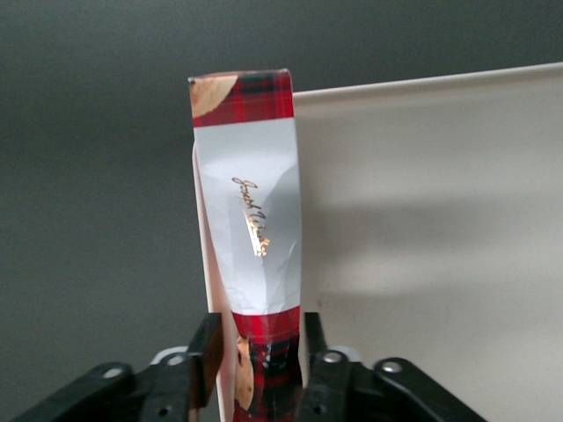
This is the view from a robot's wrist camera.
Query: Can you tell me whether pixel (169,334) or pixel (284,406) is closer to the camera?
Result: Pixel (284,406) is the nearer one.
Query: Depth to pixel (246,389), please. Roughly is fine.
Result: Depth: 148 mm.
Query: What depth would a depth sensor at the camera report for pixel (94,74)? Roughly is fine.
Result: Its depth is about 219 mm.
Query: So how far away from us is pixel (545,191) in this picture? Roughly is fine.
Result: That's 200 mm.
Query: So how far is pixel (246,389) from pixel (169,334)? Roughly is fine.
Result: It comes to 98 mm.
